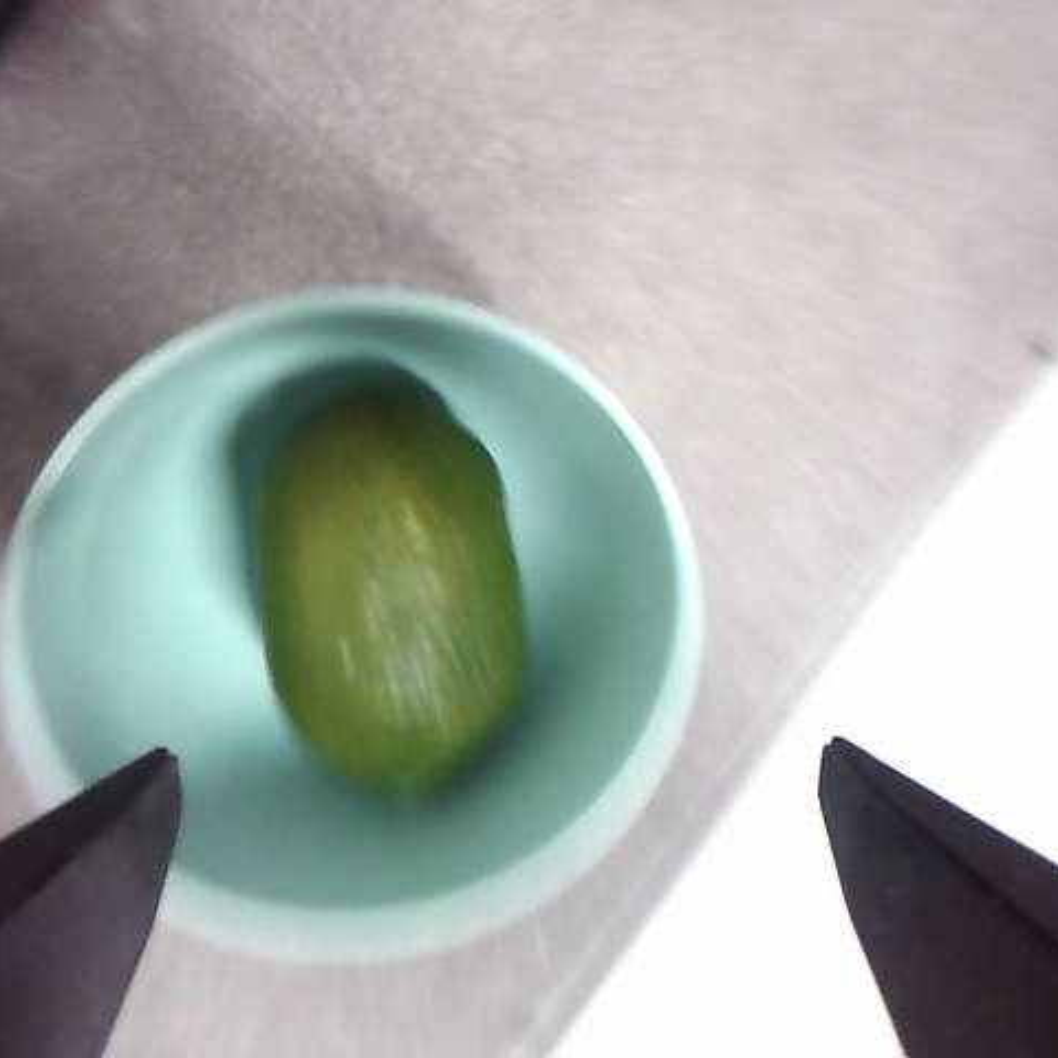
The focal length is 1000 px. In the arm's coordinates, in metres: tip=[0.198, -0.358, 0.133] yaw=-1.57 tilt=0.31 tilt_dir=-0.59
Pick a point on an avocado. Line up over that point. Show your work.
Avocado: pixel (391, 583)
Going straight down, the gripper lands at: (448, 651)
Gap right in the image: about -0.011 m
Gap up in the image: about 0.014 m
Image right, in the arm's axes = (cos(yaw), sin(yaw)) = (cos(-1.57), sin(-1.57)) = (0.001, -1.000)
Image up, in the arm's axes = (-sin(yaw), cos(yaw)) = (1.000, 0.001)
Move = gap right * image right + gap up * image up = -0.011 * (0.001, -1.000) + 0.014 * (1.000, 0.001) = (0.014, 0.011) m
Target = tip + move = (0.198, -0.358) + (0.014, 0.011) = (0.212, -0.347) m
Distance to move = sqrt(0.014^2 + 0.011^2) = 0.018 m
Lined up to begin with (within 0.02 m)? 0.018 < 0.02, so yes
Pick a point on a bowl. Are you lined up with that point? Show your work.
Bowl: pixel (126, 611)
Going straight down, the gripper lands at: (448, 651)
Gap right in the image: about -0.062 m
Gap up in the image: about 0.005 m
Image right, in the arm's axes = (cos(yaw), sin(yaw)) = (cos(-1.57), sin(-1.57)) = (0.001, -1.000)
Image up, in the arm's axes = (-sin(yaw), cos(yaw)) = (1.000, 0.001)
Move = gap right * image right + gap up * image up = -0.062 * (0.001, -1.000) + 0.005 * (1.000, 0.001) = (0.005, 0.062) m
Target = tip + move = (0.198, -0.358) + (0.005, 0.062) = (0.203, -0.296) m
Distance to move = sqrt(0.005^2 + 0.062^2) = 0.062 m
Lined up (within 0.02 m)? 0.062 >= 0.02, so no
